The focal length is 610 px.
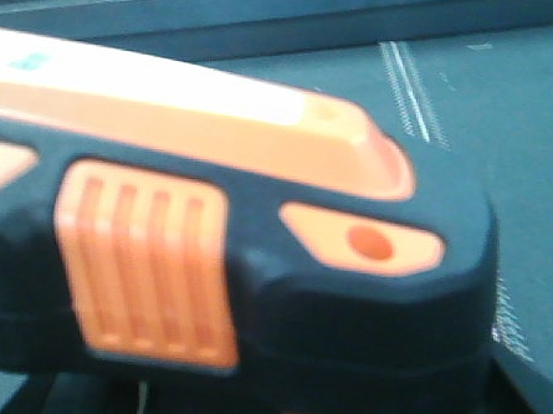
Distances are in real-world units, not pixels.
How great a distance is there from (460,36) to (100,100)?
2.175ft

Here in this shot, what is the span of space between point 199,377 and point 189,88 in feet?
0.131

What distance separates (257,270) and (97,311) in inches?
0.80

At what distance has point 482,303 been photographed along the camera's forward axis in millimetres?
75

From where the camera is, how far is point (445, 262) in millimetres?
72

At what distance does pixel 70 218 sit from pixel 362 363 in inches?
1.47

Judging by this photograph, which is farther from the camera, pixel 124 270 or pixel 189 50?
pixel 189 50

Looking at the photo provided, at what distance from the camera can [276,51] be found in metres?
0.699

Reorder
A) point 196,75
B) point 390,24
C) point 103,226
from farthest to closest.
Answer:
point 390,24 → point 196,75 → point 103,226

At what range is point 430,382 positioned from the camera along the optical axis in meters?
0.077

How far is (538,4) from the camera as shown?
661mm

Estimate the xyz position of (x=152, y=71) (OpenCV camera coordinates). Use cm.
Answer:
(-1.9, -2.0, 9.2)

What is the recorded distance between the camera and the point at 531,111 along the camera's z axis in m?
0.537

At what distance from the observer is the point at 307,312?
0.226 ft

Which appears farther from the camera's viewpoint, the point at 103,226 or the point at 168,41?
the point at 168,41

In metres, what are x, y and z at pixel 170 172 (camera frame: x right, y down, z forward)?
(-0.013, -0.004, 0.074)

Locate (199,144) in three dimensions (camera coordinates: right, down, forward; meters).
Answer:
(-0.010, -0.008, 0.078)

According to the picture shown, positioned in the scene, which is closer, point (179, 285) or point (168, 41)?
point (179, 285)

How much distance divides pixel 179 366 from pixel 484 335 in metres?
0.038

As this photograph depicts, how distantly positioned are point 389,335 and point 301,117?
32mm

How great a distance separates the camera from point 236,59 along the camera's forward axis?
0.704 m

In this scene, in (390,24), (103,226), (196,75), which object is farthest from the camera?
(390,24)

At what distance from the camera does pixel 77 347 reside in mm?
76
